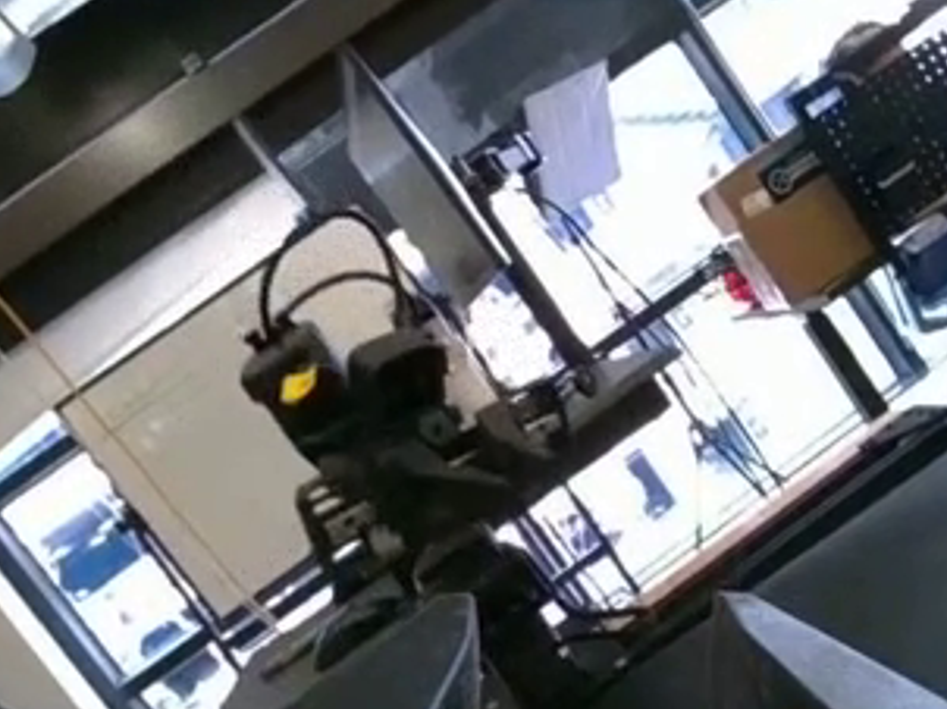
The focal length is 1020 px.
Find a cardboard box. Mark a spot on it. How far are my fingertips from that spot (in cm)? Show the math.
Where the fingertips would meet: at (611, 635), depth ≈ 10.9 cm
Cardboard box: at (776, 205), depth ≈ 238.3 cm
Ahead = object depth − fingertip depth = 238.3 − 10.9 = 227.4 cm
Right of the fingertips ≈ 60.7 cm
Down from the fingertips ≈ -62.1 cm
Straight-line distance = √(ahead² + right² + down²) = √(227.4² + 60.7² + (-62.1)²) = 243.4 cm
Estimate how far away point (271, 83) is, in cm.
354.5
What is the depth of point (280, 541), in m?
3.55
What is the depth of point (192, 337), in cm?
346.5
